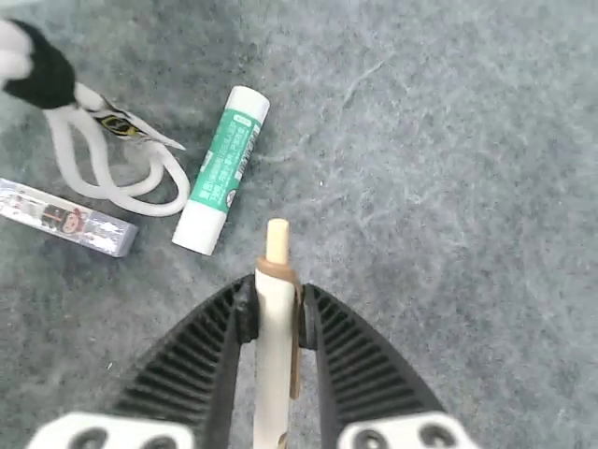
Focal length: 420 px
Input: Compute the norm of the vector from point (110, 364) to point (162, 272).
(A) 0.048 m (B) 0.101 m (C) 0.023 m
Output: (A)
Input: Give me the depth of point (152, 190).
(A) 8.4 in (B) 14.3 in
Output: (A)
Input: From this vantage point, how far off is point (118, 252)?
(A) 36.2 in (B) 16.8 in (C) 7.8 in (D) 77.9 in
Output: (C)
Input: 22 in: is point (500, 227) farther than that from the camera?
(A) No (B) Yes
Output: (A)
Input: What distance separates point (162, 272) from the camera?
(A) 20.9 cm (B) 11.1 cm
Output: (A)
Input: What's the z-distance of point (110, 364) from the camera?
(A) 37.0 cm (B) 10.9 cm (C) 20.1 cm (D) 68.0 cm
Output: (C)
